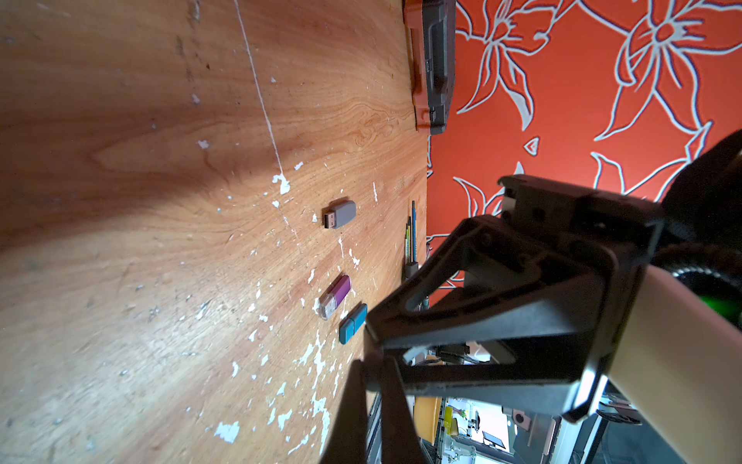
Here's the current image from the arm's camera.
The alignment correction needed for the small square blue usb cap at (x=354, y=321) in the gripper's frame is 2.3 centimeters left and 12.7 centimeters down.
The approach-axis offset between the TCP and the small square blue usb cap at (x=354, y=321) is 14.5 centimeters.
